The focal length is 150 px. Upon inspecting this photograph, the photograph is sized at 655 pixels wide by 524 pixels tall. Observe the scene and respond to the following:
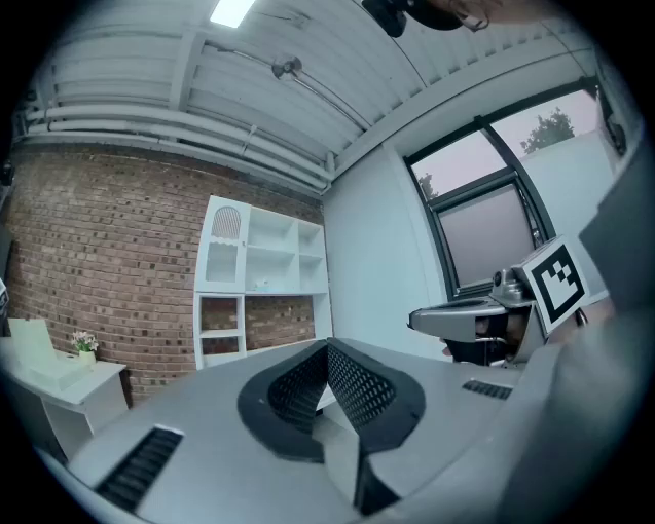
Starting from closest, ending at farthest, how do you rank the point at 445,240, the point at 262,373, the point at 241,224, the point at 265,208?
the point at 262,373, the point at 241,224, the point at 445,240, the point at 265,208

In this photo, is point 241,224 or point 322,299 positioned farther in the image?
point 322,299

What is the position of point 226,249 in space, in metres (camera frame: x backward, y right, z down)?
(-0.886, -0.640, -0.082)

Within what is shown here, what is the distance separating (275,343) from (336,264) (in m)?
1.013

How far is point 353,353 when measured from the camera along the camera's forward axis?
0.082m

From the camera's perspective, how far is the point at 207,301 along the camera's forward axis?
3.136 ft

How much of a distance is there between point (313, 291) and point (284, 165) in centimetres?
127.4

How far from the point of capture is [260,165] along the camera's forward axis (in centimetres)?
138.7

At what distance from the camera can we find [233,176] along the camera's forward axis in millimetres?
1325

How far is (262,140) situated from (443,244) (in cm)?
184.5

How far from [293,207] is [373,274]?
1180mm

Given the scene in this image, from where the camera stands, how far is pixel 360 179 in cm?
161.0

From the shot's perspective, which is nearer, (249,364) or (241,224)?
(249,364)

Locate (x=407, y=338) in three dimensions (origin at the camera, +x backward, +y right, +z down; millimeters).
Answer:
(-1068, 630, 604)

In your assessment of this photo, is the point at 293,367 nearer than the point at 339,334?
Yes

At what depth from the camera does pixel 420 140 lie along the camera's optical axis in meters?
1.279

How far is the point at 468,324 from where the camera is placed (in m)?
0.112

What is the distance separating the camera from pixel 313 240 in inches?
60.80

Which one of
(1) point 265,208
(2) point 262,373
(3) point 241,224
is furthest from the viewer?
(1) point 265,208

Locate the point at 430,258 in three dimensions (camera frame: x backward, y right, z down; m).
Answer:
(-1.013, 0.751, -0.027)

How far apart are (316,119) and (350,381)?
1.981 m

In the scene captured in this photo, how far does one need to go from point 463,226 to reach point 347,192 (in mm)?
1272

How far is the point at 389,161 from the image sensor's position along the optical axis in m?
1.357
